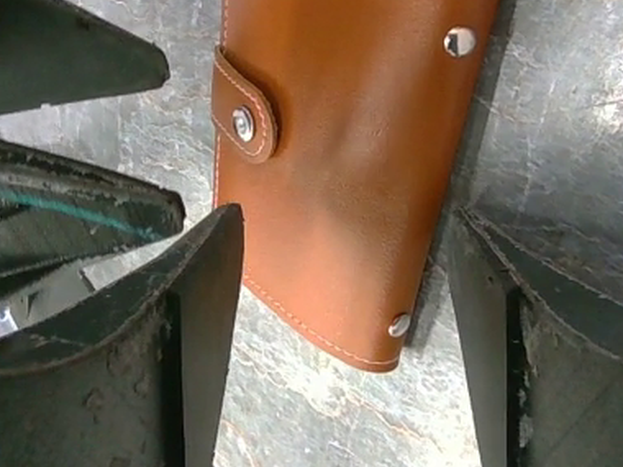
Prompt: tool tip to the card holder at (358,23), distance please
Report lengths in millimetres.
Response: 45 millimetres

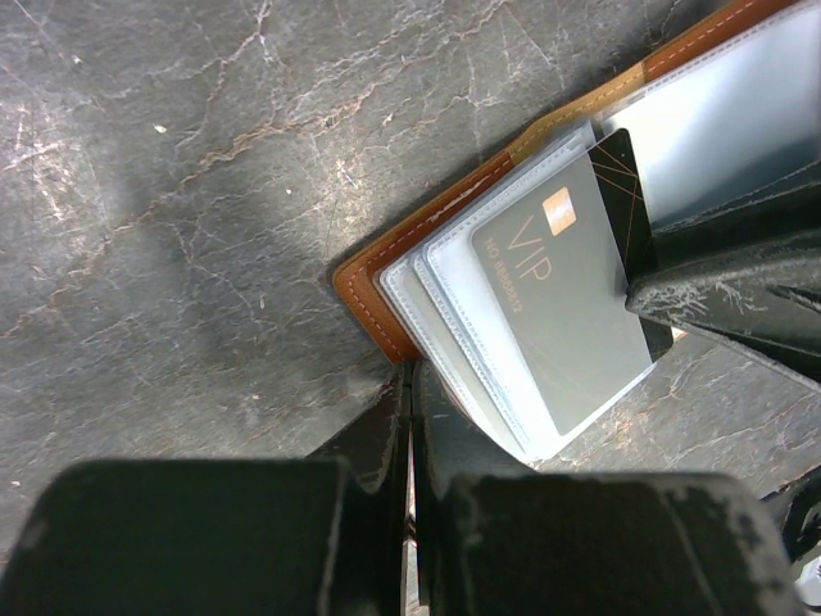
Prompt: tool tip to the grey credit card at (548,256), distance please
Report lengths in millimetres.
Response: 52 millimetres

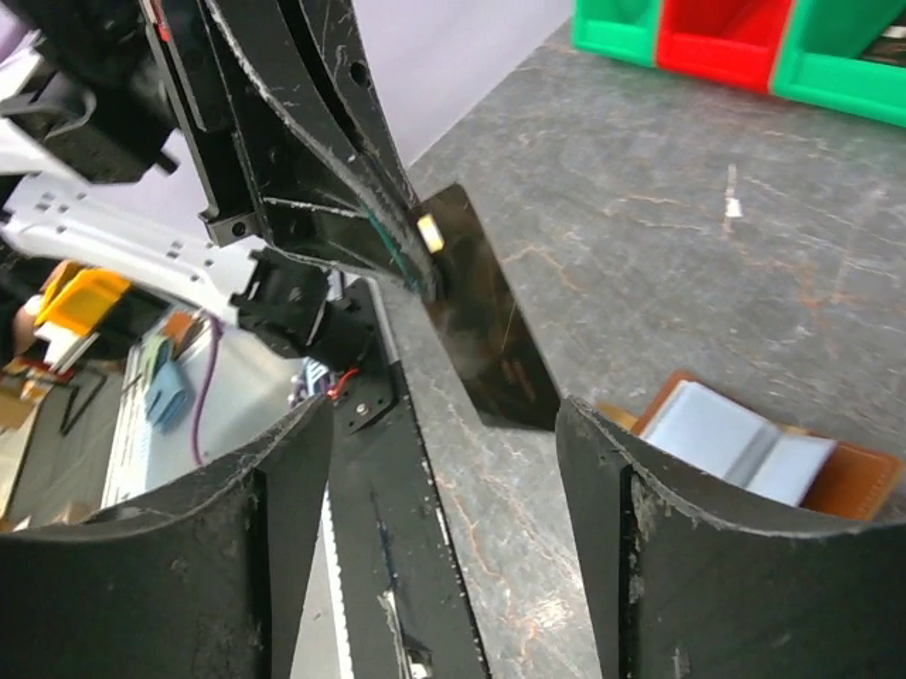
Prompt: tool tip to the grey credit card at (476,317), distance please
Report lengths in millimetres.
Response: 45 millimetres

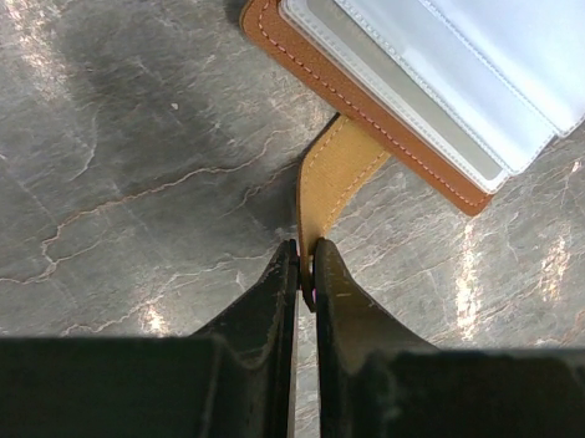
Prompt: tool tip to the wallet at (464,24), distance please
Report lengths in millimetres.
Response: 78 millimetres

